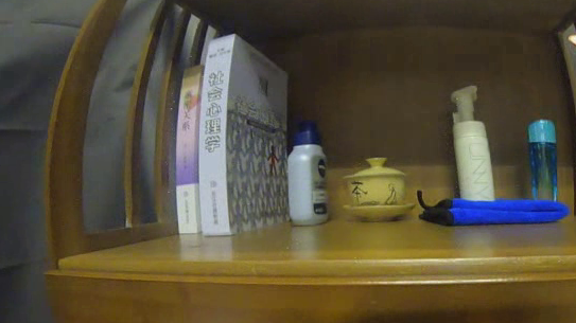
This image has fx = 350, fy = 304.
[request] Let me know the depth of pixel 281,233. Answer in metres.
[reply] 0.307 m
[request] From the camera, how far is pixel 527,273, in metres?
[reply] 0.118 m
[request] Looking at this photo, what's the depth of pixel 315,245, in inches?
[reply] 8.4 in
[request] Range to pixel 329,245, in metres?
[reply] 0.209 m
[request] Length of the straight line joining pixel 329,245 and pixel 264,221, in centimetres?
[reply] 20.0 cm
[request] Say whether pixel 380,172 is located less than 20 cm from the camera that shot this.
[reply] nope
